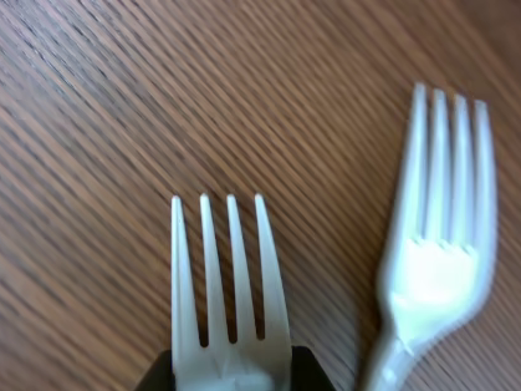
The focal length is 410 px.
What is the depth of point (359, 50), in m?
0.098
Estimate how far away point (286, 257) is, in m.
0.102
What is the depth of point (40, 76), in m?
0.086
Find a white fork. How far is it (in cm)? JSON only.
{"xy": [438, 262], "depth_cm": 9.6}
